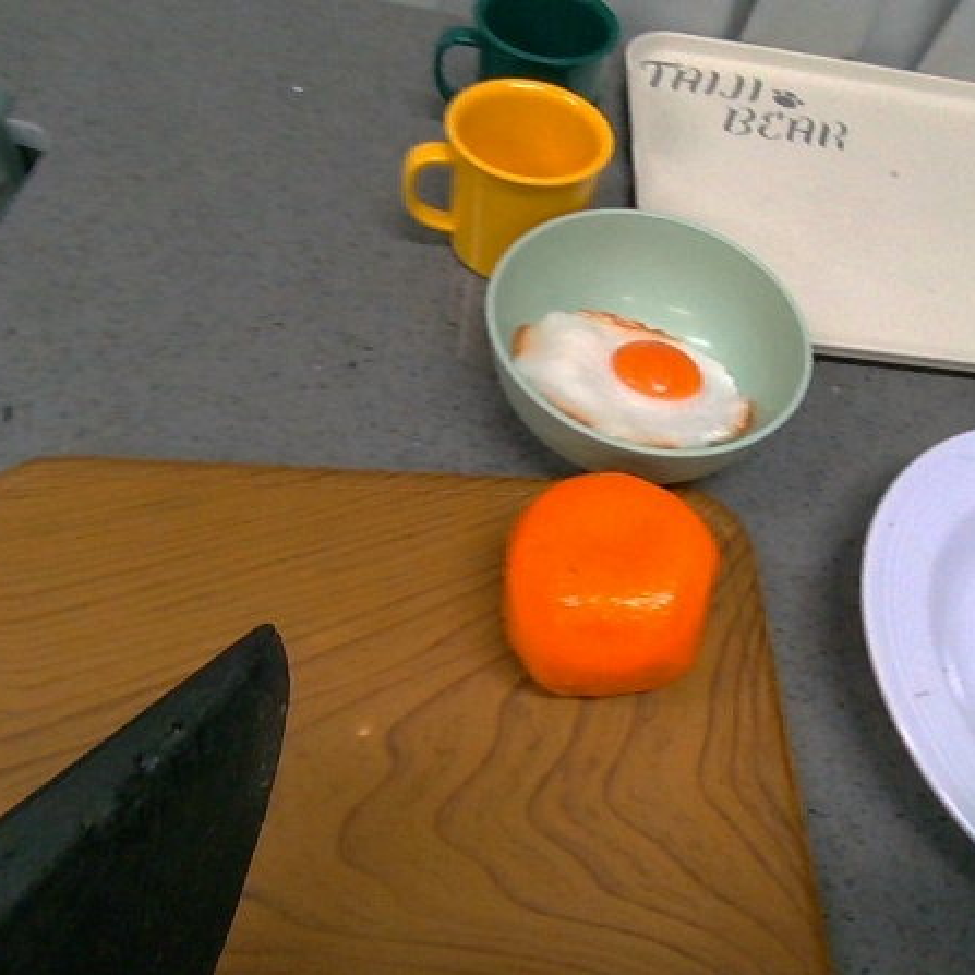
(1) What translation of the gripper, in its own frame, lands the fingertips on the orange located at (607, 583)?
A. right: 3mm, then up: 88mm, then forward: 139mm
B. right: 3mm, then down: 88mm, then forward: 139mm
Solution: B
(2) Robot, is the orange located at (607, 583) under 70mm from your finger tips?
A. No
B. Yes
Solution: A
